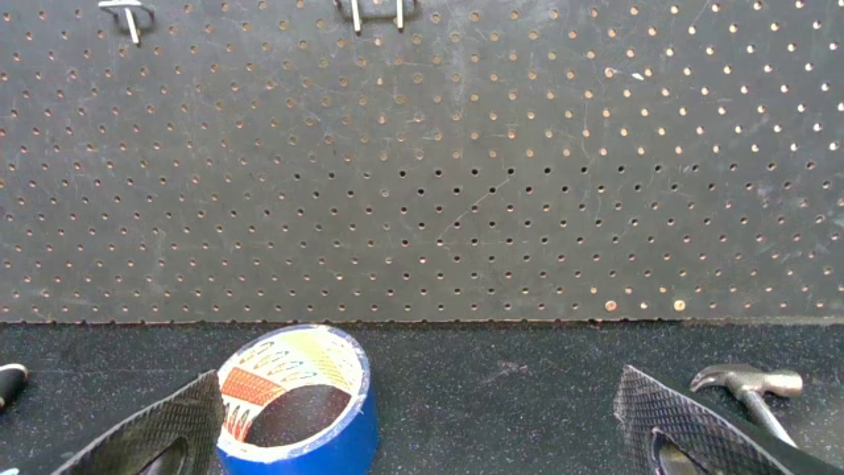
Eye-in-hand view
Horizontally, the hammer at (745,380) is offset from the gripper to the right.
Relative to the jaws, the side-to-side position of the tape roll is 75 millimeters left.
Along where the gripper points, the separation between its tips and the hammer at (745,380) is 121 millimeters.
For the fingertips to be even with the tape roll, the arm must advance 103 millimeters.
